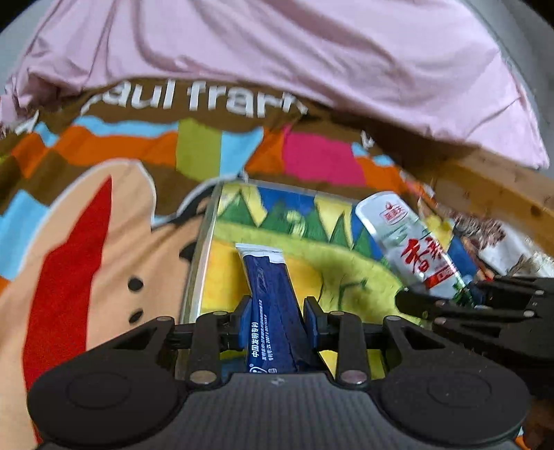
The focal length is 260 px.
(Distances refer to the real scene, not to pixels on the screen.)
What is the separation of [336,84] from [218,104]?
242mm

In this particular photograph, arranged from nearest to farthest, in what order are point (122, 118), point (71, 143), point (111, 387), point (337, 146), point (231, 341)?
point (111, 387) → point (231, 341) → point (71, 143) → point (122, 118) → point (337, 146)

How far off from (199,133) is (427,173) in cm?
58.8

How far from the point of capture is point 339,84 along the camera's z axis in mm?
432

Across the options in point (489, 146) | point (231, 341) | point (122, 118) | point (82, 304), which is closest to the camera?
point (231, 341)

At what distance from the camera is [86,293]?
14.4 cm

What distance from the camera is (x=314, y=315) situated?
11.9 centimetres

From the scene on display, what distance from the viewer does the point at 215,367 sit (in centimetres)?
6.4

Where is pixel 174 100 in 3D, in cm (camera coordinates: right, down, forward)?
(-15.9, -21.4, 32.4)

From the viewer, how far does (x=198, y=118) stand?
0.32m

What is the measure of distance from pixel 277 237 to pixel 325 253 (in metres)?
0.06

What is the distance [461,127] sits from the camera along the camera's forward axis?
45.1 centimetres

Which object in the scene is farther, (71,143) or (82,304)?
(71,143)

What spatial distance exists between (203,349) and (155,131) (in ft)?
0.96

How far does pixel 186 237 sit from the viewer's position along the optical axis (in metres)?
0.23

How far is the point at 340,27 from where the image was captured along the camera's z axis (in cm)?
37.8

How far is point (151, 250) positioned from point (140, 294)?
1.73 inches

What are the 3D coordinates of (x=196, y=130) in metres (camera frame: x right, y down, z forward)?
(-0.107, -0.144, 0.299)

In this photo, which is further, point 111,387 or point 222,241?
point 222,241

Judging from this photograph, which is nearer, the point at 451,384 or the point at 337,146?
the point at 451,384

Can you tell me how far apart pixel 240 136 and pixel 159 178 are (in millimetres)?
138

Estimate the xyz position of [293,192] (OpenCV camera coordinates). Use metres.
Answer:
(0.017, -0.059, 0.311)

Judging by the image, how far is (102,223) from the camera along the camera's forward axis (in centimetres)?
18.6
